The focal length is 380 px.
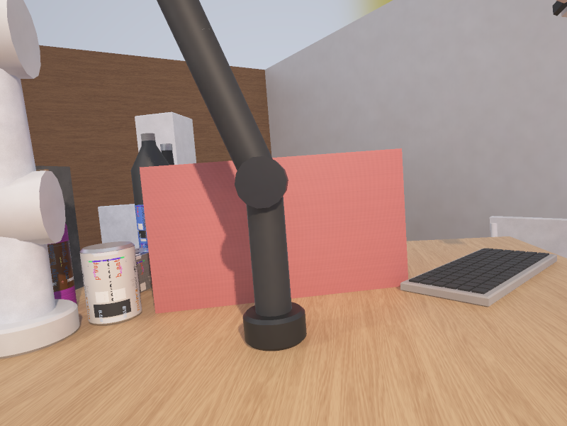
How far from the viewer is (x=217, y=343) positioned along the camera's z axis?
1.483ft

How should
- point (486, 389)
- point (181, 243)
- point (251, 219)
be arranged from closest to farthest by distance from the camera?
1. point (486, 389)
2. point (251, 219)
3. point (181, 243)

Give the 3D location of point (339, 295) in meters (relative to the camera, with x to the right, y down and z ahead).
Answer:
(0.087, 0.128, 0.601)

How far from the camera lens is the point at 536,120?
240.6 centimetres

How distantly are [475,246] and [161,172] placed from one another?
705 mm

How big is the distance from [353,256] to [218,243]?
0.21 meters

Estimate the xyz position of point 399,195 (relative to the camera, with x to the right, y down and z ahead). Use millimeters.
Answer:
(184, -28, 607)

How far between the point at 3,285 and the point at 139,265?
24.5 centimetres

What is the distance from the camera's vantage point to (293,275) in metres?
0.60

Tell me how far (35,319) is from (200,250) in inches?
8.83

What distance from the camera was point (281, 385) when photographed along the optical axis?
0.35m

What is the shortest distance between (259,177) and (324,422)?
236 millimetres

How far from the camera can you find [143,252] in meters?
0.74

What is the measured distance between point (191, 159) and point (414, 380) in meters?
1.84

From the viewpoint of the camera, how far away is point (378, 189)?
60.3 centimetres

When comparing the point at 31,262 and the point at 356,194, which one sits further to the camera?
the point at 356,194

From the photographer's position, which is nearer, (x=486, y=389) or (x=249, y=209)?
(x=486, y=389)

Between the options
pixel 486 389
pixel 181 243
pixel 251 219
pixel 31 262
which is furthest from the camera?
pixel 181 243

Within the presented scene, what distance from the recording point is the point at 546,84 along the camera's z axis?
234.0cm

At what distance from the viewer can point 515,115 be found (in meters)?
2.50

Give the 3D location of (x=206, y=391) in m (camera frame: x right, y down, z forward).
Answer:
(-0.070, 0.163, 0.350)

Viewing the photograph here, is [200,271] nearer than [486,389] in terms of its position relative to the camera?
No

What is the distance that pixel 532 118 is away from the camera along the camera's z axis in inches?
95.48
